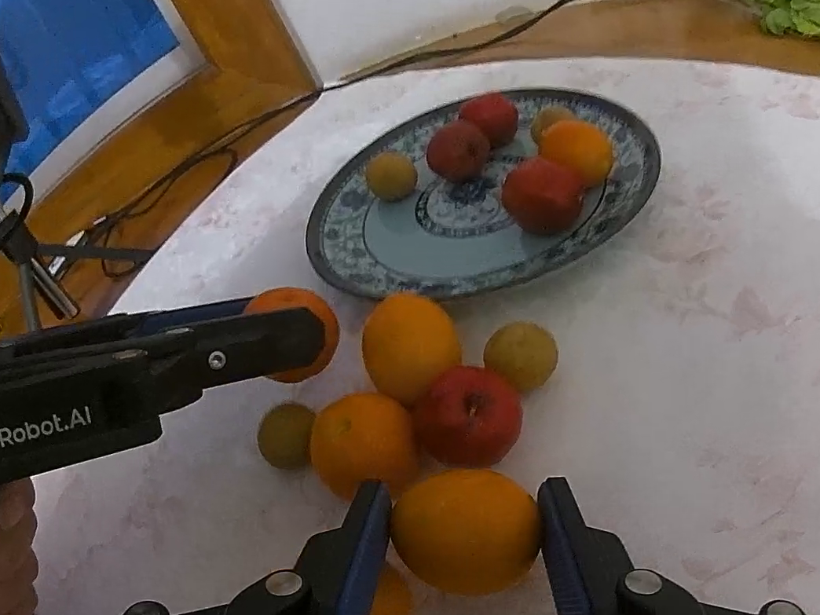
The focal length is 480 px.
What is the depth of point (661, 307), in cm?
16.6
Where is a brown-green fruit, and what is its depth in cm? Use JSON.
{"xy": [389, 174], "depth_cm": 23.3}
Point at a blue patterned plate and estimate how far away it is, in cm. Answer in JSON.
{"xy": [446, 242], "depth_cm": 21.4}
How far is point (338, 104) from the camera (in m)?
0.398
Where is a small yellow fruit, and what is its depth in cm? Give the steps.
Pixel: (520, 352)
Opposite edges: (494, 333), (551, 375)
Apparent size = √((551 − 494)² + (375 − 333)²) = 71 px
Real size ≈ 2.2 cm
Distance from the camera = focal length × real size / apparent size = 480 × 2.2 / 71 = 14.9 cm
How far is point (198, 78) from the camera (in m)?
0.427
